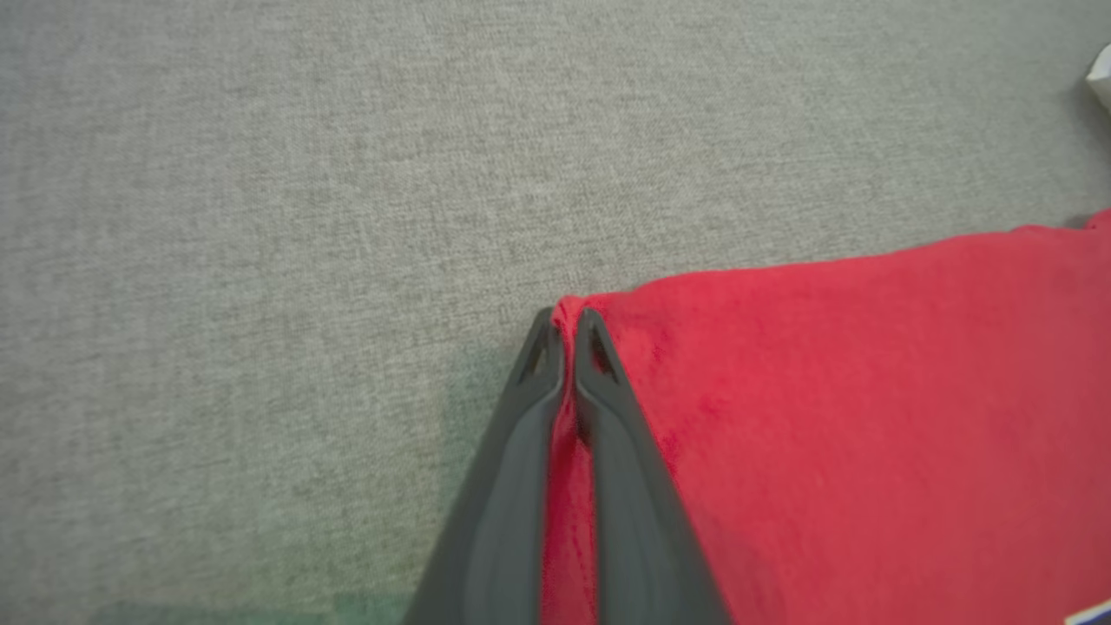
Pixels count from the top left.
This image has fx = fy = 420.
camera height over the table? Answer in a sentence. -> The lens's height over the table is 9.9 cm.
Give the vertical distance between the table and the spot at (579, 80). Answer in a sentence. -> Relative to the table, the height of the spot at (579, 80) is 0.0 cm.
